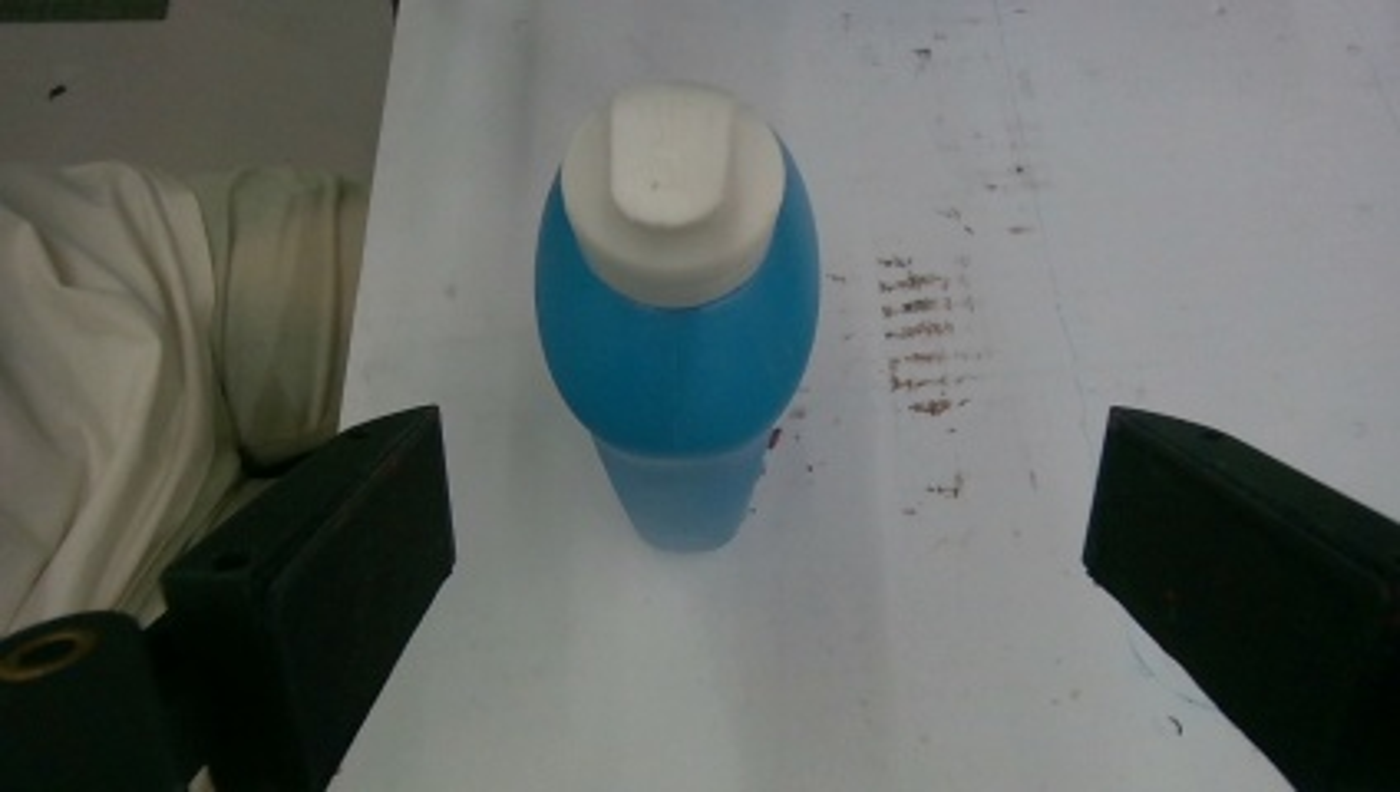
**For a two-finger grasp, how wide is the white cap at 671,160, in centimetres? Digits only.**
3.1

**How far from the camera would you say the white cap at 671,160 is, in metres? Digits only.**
0.094

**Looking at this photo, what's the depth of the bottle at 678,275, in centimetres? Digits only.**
10.2

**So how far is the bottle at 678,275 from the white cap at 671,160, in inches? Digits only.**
0.6

